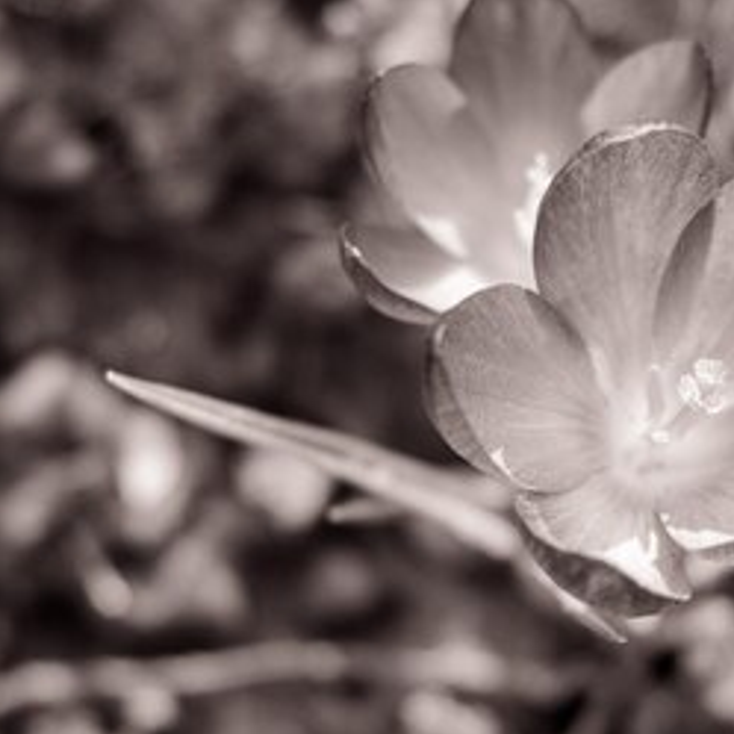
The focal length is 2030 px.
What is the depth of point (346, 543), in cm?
21.5
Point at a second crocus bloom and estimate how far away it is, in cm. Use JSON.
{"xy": [697, 369], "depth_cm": 17.2}
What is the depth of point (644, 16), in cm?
22.2
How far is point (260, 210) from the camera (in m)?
0.21
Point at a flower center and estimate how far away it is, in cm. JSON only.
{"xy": [679, 423], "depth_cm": 17.6}
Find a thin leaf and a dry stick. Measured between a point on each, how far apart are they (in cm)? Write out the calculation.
Thin leaf: pixel (340, 461), depth: about 17.7 cm
Dry stick: pixel (240, 676), depth: about 21.5 cm
Gap across the image: about 2.7 cm
Depth gap = 21.5 - 17.7 = 3.8 cm
Total distance = sqrt(gap across the image^2 + depth gap^2) = sqrt(2.7^2 + 3.8^2) = 4.7 cm
